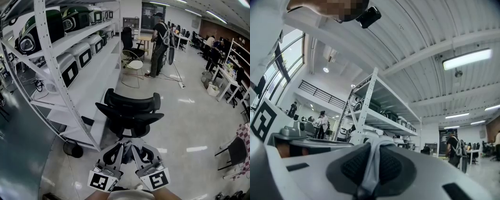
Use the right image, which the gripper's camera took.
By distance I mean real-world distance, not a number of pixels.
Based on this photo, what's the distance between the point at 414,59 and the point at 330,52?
About 4.83 meters
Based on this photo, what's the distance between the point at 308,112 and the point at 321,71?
About 3.82 meters
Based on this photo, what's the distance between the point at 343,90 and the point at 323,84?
About 1.78 meters
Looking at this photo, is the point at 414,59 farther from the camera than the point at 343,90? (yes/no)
No
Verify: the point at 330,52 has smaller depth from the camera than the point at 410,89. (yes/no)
No
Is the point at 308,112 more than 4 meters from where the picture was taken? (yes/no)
Yes
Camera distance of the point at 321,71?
About 5.33 meters
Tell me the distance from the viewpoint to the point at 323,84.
About 5.15 meters
